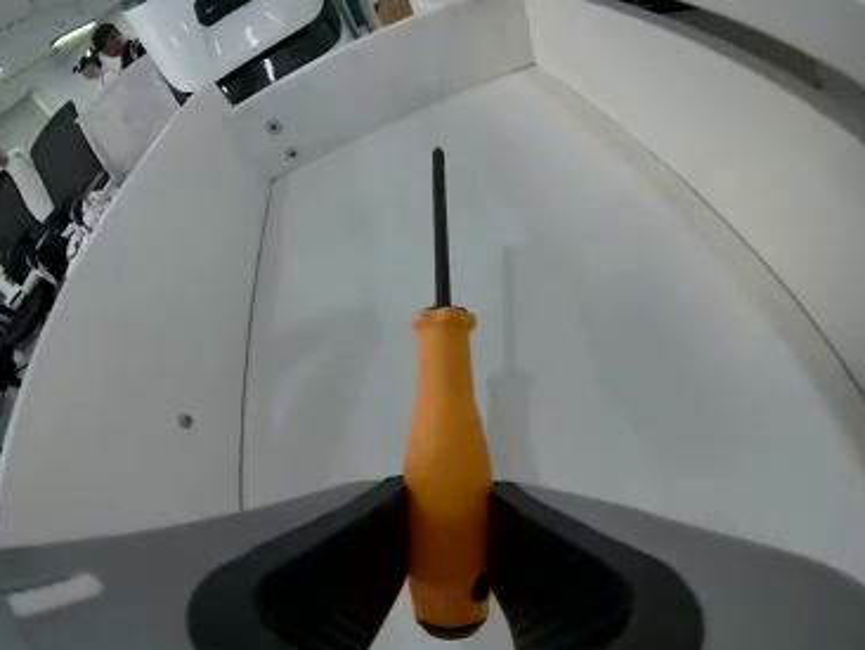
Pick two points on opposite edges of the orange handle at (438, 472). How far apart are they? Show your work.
Real size ≈ 2.5 cm
Edges: (405, 472), (490, 472)
Apparent size = 490 − 405 = 85 px
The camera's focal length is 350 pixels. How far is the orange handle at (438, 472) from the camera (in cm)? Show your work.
Depth = focal length × real size / apparent size = 350 × 2.5 / 85 = 10.3 cm
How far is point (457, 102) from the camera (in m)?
0.297
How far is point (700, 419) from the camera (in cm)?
11.6
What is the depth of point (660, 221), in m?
0.169
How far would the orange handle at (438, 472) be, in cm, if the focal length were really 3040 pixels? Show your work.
Depth = focal length × real size / apparent size = 3040 × 2.5 / 85 = 89.4 cm
